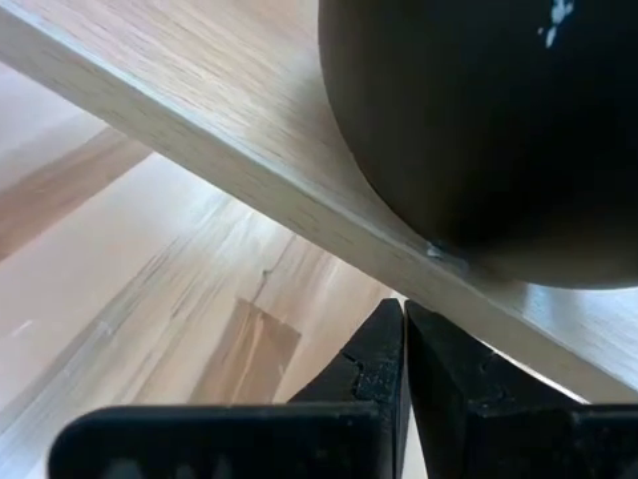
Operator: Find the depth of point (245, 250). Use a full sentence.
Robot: The camera sees point (245, 250) at a depth of 30.4 cm.
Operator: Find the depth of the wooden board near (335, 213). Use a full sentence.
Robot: The camera sees the wooden board near (335, 213) at a depth of 8.8 cm.
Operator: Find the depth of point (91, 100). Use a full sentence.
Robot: The camera sees point (91, 100) at a depth of 8.6 cm.
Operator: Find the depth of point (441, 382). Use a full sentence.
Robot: The camera sees point (441, 382) at a depth of 7.0 cm.
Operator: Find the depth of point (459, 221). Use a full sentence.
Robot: The camera sees point (459, 221) at a depth of 8.4 cm.
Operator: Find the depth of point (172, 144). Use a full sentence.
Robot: The camera sees point (172, 144) at a depth of 8.7 cm.
